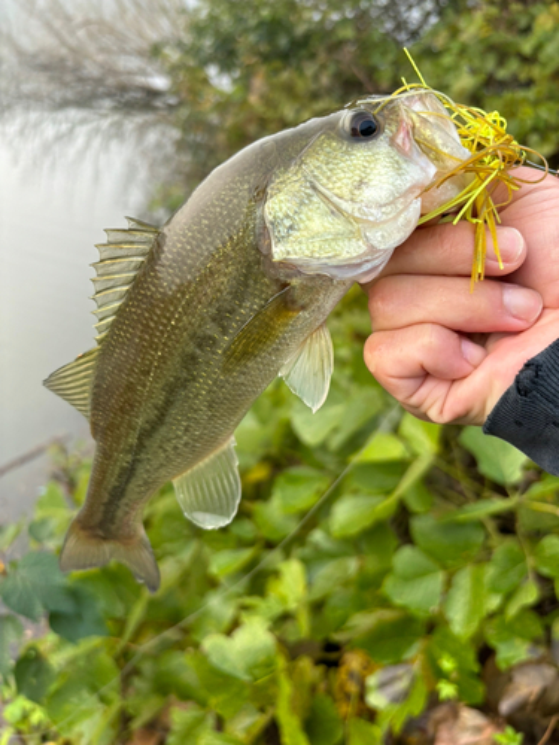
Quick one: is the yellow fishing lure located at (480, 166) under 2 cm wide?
No
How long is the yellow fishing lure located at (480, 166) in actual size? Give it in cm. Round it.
8 cm
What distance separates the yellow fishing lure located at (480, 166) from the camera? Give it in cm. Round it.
24 cm
